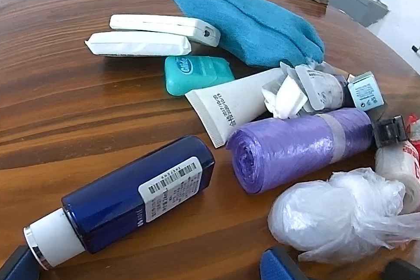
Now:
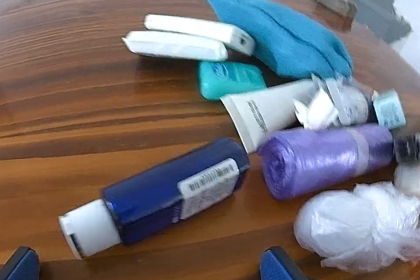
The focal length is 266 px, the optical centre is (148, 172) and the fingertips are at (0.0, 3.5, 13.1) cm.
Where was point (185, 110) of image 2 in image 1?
[153, 108]
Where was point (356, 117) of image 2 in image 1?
[330, 102]
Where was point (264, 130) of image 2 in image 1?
[232, 123]
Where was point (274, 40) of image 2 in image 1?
[240, 30]
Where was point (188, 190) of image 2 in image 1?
[149, 192]
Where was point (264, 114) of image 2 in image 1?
[232, 106]
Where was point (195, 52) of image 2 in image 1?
[158, 48]
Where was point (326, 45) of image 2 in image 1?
[295, 31]
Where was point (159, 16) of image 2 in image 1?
[123, 15]
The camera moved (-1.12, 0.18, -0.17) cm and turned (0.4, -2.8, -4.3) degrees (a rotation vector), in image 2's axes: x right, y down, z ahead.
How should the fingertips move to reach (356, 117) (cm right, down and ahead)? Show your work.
Match in image 1: (330, 102)
Lens distortion: too large to triangulate
Estimated depth: about 14.3 cm
Right of the camera: about 14.7 cm
Down from the camera: about -3.9 cm
From the fingertips = (right, down, depth) - fingertips = (14.7, -3.9, 14.3) - (0.0, 3.5, 13.1) = (14.7, -7.4, 1.2) cm
Between the fingers? no
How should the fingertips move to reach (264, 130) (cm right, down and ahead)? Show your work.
Match in image 1: (232, 123)
Lens distortion: too large to triangulate
Estimated depth: about 15.3 cm
Right of the camera: about 7.2 cm
Down from the camera: about -2.6 cm
From the fingertips = (right, down, depth) - fingertips = (7.2, -2.6, 15.3) - (0.0, 3.5, 13.1) = (7.2, -6.1, 2.2) cm
Between the fingers? no
